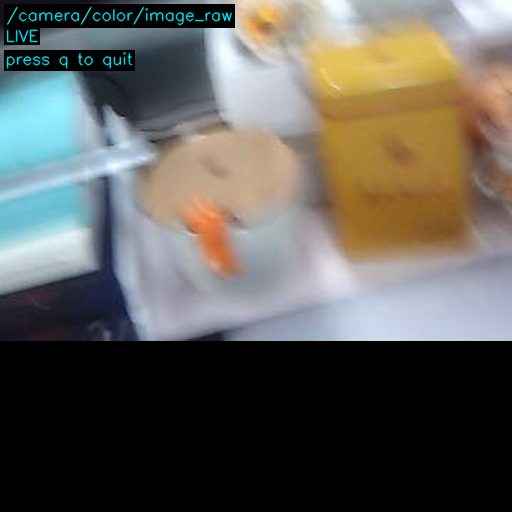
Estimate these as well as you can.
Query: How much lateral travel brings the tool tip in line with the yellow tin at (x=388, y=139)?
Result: 12.9 centimeters to the right.
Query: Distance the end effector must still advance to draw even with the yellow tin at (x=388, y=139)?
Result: 25.5 centimeters.
